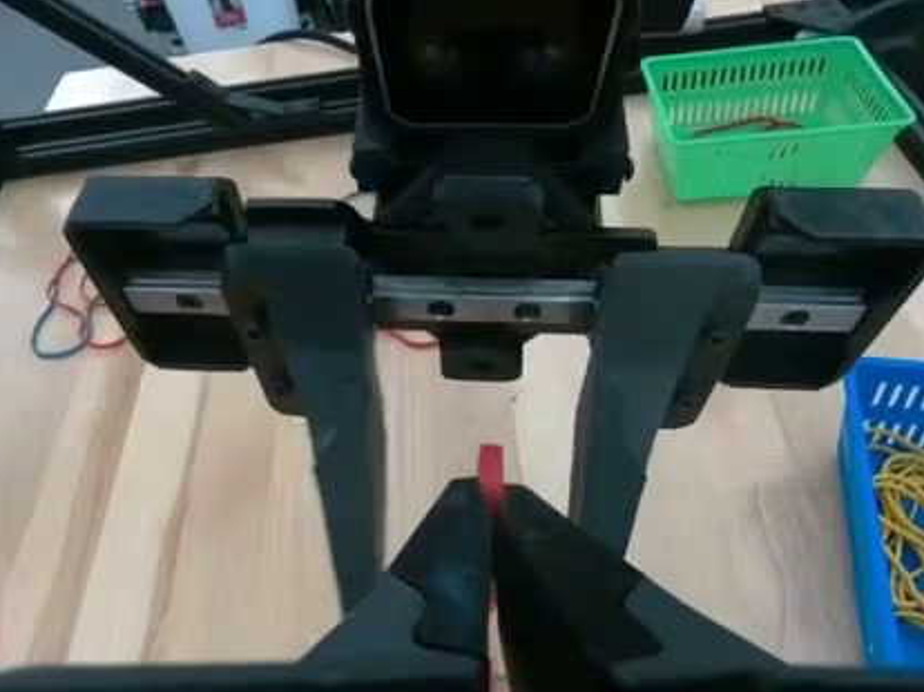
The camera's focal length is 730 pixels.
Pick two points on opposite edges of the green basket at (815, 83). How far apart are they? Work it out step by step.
Real size: about 15.4 cm
Opposite edges: (656, 130), (907, 105)
Size in pixels = sqrt((907 - 656)^2 + (130 - 105)^2) = 252 px
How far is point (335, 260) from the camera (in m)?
0.141
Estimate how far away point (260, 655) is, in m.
0.344
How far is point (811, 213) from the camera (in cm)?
14.3
